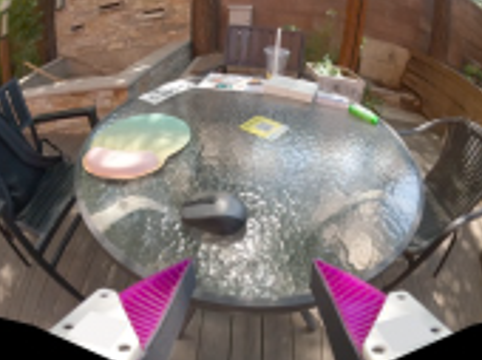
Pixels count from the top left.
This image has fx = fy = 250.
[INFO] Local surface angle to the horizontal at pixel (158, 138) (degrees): 2°
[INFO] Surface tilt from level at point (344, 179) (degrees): 0°
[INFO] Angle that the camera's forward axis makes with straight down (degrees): 49°
